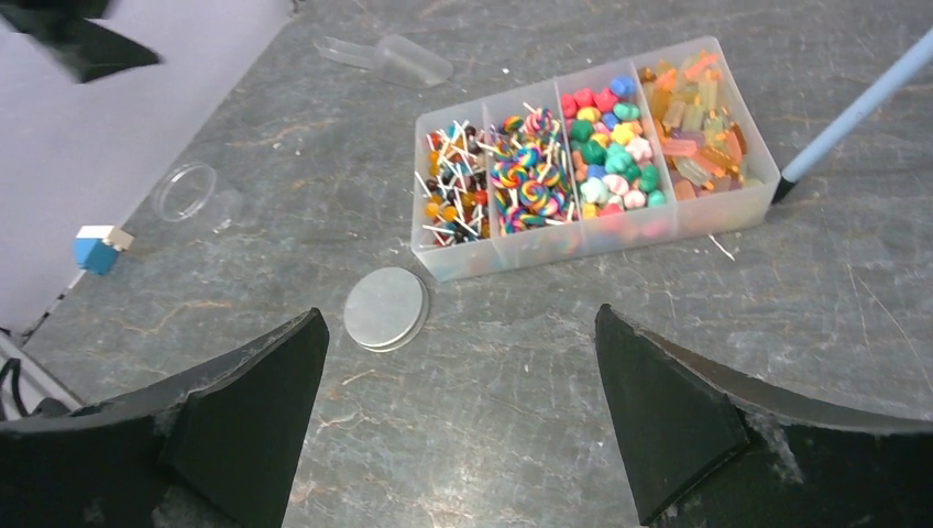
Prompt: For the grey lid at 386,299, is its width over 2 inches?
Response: yes

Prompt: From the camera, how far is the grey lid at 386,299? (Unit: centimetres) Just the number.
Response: 45.2

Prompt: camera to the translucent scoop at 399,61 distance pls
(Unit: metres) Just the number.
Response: 0.642

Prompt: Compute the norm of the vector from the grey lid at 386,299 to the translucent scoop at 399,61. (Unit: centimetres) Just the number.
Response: 36.4

